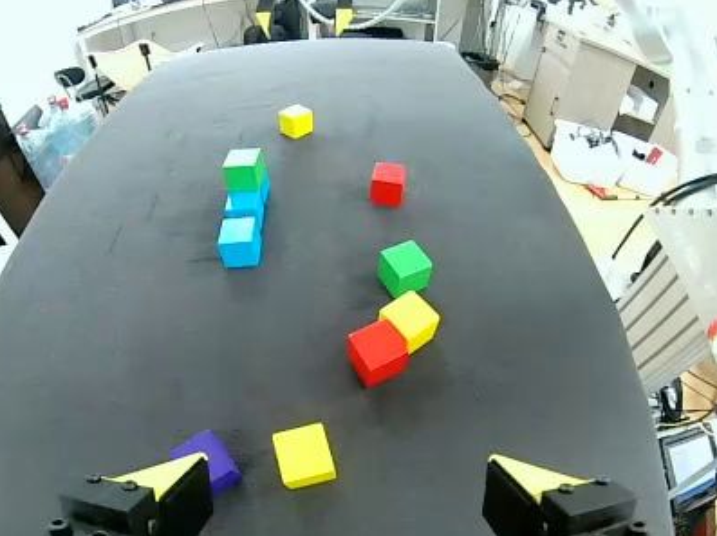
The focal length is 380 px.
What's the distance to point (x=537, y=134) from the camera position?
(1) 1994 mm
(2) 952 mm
1
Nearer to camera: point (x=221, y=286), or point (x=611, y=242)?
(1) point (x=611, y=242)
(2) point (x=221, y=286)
2
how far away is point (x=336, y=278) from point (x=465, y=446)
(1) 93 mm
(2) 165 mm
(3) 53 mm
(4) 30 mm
2
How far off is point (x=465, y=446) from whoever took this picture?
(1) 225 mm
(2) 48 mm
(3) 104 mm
1
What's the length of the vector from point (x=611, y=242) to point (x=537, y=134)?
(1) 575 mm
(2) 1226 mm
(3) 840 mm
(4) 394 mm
3
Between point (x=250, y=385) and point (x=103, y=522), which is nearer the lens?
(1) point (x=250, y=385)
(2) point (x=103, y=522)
2
